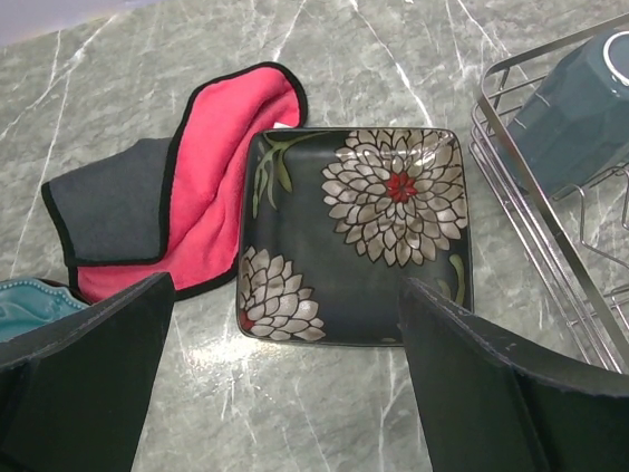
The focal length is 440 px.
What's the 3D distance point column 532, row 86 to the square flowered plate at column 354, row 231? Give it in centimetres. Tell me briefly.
I get 23.5 centimetres.

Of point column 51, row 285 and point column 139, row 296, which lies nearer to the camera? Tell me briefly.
I'd say point column 139, row 296.

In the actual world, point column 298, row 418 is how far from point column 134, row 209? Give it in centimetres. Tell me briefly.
Estimated: 23.6 centimetres.

